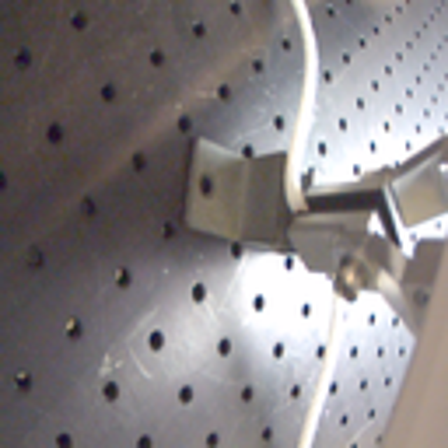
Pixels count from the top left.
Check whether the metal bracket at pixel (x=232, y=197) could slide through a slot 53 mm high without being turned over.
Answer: Yep
